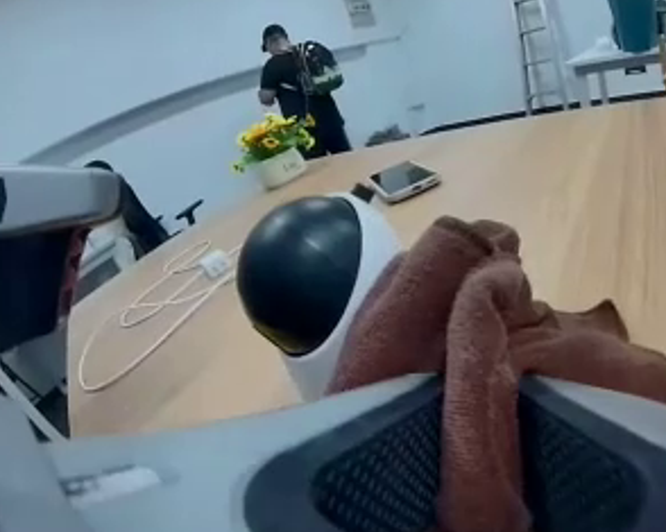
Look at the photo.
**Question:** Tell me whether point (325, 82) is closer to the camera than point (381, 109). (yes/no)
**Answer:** Yes

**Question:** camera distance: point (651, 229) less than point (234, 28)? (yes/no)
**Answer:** Yes

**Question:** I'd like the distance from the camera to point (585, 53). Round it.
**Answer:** 1.2 meters

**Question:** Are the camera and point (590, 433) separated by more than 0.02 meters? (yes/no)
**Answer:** Yes

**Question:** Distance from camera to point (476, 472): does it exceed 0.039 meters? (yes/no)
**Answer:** Yes

